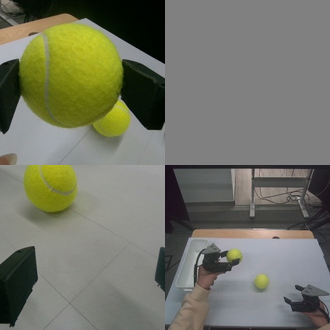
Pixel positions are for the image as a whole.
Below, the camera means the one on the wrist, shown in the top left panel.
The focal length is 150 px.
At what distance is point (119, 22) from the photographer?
3.742 feet

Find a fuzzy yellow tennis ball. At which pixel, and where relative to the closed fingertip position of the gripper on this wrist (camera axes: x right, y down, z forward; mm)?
(71, 73), offset (5, 0, -27)

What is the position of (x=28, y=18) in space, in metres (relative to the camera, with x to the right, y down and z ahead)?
(-0.761, -0.902, 2.020)

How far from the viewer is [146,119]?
0.091m

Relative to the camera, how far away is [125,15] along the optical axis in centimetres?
108.1

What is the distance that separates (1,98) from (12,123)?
0.631 ft

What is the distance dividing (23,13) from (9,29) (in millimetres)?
1975

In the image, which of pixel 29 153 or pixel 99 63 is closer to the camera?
pixel 99 63

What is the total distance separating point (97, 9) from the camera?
128.2 centimetres

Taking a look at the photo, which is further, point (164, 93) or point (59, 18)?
point (59, 18)

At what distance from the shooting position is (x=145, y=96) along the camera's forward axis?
0.091 m

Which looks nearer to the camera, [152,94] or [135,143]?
[152,94]

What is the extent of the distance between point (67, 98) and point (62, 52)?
0.026 metres

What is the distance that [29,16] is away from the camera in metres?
2.044

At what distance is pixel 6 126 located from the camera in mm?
78

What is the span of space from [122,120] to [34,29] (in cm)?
42.9

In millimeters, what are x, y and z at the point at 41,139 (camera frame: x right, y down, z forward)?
(-67, 93, 237)

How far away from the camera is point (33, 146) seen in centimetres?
22.4
